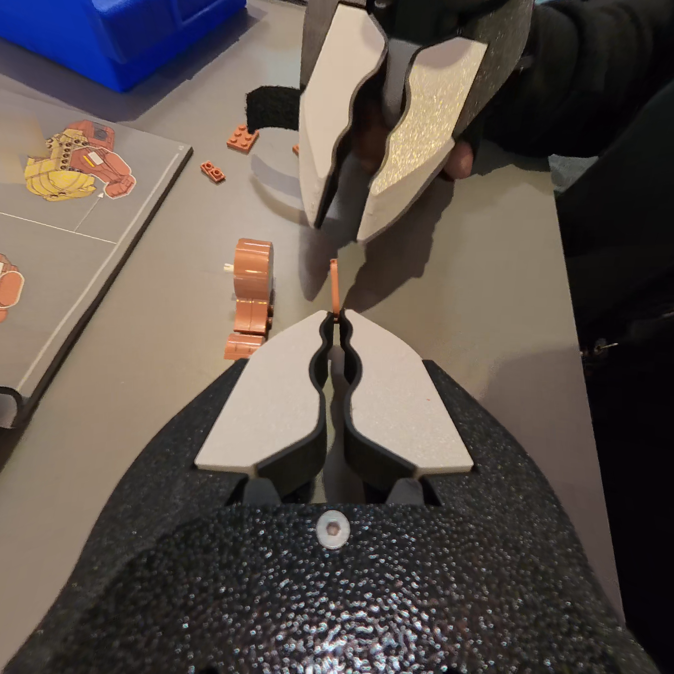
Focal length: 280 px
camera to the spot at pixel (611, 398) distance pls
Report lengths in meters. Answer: 0.175 meters
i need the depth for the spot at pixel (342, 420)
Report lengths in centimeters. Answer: 15.3 centimeters
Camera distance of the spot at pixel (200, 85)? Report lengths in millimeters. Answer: 232 millimeters
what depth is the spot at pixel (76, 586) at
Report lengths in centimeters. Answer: 4.5 centimeters
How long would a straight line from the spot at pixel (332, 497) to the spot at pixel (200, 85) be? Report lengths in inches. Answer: 12.6 inches
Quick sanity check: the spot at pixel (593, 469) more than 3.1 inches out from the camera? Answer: yes
